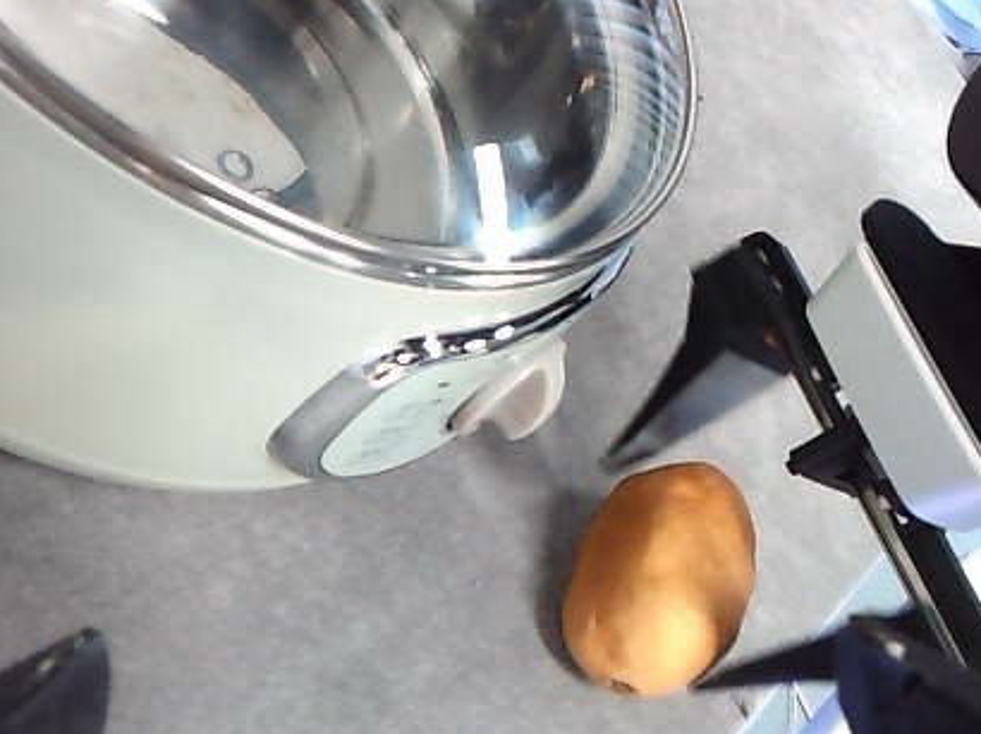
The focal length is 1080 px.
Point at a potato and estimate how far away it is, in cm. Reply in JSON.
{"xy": [661, 582], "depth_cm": 36.6}
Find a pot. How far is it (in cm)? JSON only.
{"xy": [283, 223], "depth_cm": 20.8}
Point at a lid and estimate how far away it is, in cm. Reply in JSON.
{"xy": [412, 72], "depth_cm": 38.2}
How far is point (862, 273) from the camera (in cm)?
27.2
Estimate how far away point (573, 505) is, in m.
0.423
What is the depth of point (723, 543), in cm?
37.8
